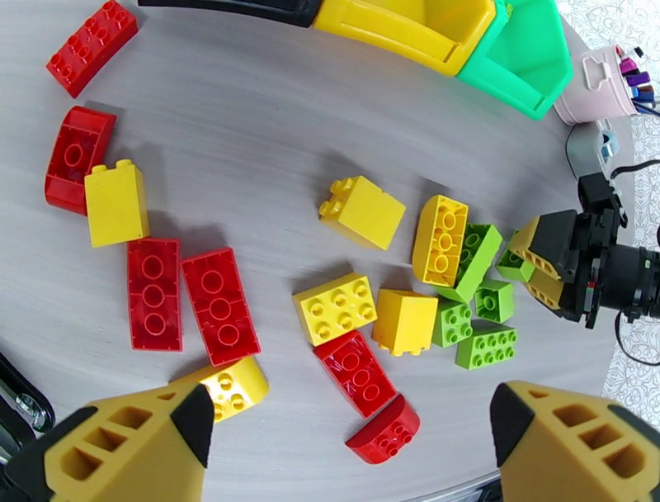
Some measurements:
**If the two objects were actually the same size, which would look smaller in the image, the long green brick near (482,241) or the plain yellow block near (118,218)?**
The long green brick.

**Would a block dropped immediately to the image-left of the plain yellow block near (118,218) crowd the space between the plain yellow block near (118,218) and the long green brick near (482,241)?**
No.

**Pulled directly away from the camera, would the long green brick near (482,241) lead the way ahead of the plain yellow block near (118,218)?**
Yes.

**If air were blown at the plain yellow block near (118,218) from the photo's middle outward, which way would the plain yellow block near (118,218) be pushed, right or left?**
Left.

